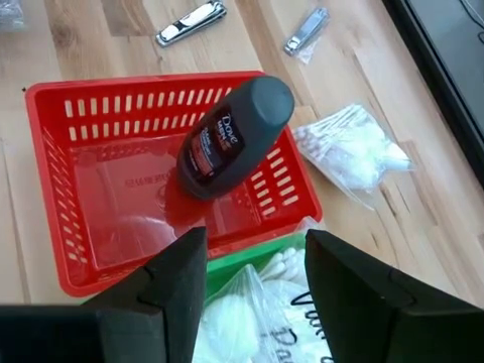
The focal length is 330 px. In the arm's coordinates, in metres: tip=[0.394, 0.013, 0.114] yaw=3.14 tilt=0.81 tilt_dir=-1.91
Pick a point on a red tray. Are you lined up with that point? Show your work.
Red tray: at (85, 203)
Where the gripper would land, going straight down: (178, 279)
Error right in the image ≈ -0.066 m
Error up in the image ≈ 0.046 m
Image right, in the arm's axes = (cos(yaw), sin(yaw)) = (cos(3.14), sin(3.14)) = (-1.000, 0.002)
Image up, in the arm's axes = (-sin(yaw), cos(yaw)) = (-0.002, -1.000)
Move = error right × image right + error up × image up = -0.066 × (-1.000, 0.002) + 0.046 × (-0.002, -1.000) = (0.066, -0.046) m
Goal = tip + move = (0.394, 0.013) + (0.066, -0.046) = (0.460, -0.033) m
Length of the move = √(0.066² + (-0.046)²) = 0.080 m
Lined up (within 0.02 m)? 0.080 ≥ 0.02, so no
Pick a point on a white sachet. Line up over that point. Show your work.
White sachet: at (245, 304)
Where the gripper would land, going straight down: (178, 279)
Error right in the image ≈ 0.024 m
Error up in the image ≈ -0.017 m
Image right, in the arm's axes = (cos(yaw), sin(yaw)) = (cos(3.14), sin(3.14)) = (-1.000, 0.002)
Image up, in the arm's axes = (-sin(yaw), cos(yaw)) = (-0.002, -1.000)
Move = error right × image right + error up × image up = 0.024 × (-1.000, 0.002) + (-0.017) × (-0.002, -1.000) = (-0.024, 0.017) m
Goal = tip + move = (0.394, 0.013) + (-0.024, 0.017) = (0.370, 0.030) m
Length of the move = √((-0.024)² + 0.017²) = 0.029 m
Lined up to begin with (within 0.02 m)? 0.029 ≥ 0.02, so no
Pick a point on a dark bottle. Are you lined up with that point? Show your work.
Dark bottle: at (230, 136)
Where the gripper would land, going straight down: (178, 279)
Error right in the image ≈ 0.004 m
Error up in the image ≈ 0.061 m
Image right, in the arm's axes = (cos(yaw), sin(yaw)) = (cos(3.14), sin(3.14)) = (-1.000, 0.002)
Image up, in the arm's axes = (-sin(yaw), cos(yaw)) = (-0.002, -1.000)
Move = error right × image right + error up × image up = 0.004 × (-1.000, 0.002) + 0.061 × (-0.002, -1.000) = (-0.004, -0.061) m
Goal = tip + move = (0.394, 0.013) + (-0.004, -0.061) = (0.390, -0.048) m
Length of the move = √((-0.004)² + (-0.061)²) = 0.061 m
Lined up (within 0.02 m)? 0.061 ≥ 0.02, so no
